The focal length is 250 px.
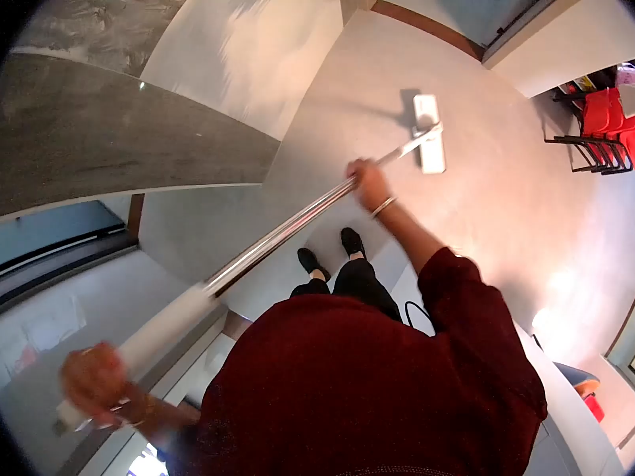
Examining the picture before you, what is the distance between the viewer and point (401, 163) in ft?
3.693

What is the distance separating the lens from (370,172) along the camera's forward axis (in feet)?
1.392

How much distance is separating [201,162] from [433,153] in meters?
1.014

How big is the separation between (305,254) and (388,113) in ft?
2.960

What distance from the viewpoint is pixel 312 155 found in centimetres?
133.6

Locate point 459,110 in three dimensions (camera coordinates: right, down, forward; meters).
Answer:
(0.700, -0.644, 0.952)

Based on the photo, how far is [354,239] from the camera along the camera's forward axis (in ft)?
4.129

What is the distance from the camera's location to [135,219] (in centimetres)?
156.1

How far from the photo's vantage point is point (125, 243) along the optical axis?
5.273ft

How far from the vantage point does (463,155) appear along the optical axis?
3.398 feet

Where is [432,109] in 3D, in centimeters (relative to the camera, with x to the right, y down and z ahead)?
(54.6, -62.7, 97.0)

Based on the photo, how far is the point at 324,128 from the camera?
125.2 centimetres

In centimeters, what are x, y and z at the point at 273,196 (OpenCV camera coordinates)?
(-27.8, -25.8, 150.3)

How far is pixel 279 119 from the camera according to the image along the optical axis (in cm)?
108.1
